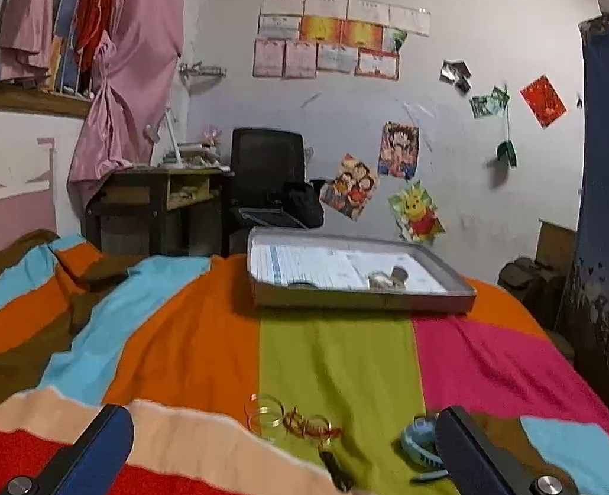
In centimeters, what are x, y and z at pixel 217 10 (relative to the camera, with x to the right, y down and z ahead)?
(-55.8, -167.8, 209.1)

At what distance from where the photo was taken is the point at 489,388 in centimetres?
41.9

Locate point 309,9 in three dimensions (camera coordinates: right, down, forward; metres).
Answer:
(0.057, -1.625, 2.079)

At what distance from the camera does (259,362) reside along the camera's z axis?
1.342 ft

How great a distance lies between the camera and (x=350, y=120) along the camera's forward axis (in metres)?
2.220

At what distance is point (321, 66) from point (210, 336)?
2.170 meters

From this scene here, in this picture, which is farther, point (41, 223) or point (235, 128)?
point (235, 128)

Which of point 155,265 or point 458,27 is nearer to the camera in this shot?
point 155,265

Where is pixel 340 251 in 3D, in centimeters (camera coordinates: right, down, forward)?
(6.8, 0.6, 69.5)

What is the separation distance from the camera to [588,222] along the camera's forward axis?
1050 mm

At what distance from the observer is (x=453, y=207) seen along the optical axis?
2.283 meters

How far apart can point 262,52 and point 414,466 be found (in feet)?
7.922

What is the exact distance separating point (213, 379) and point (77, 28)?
1.449 m

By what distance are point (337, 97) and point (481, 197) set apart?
3.754 feet

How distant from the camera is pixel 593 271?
0.969 m

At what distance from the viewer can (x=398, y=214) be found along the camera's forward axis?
2315mm

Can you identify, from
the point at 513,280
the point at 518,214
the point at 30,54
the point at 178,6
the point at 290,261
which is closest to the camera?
the point at 290,261

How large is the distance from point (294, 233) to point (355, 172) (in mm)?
1688

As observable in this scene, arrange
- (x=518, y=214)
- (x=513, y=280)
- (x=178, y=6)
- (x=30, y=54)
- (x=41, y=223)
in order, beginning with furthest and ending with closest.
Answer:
1. (x=518, y=214)
2. (x=178, y=6)
3. (x=513, y=280)
4. (x=41, y=223)
5. (x=30, y=54)

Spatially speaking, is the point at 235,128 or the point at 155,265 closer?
the point at 155,265

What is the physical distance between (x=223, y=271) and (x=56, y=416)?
0.352 metres

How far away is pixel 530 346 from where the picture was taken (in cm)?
47.8

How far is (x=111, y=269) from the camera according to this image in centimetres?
80.7
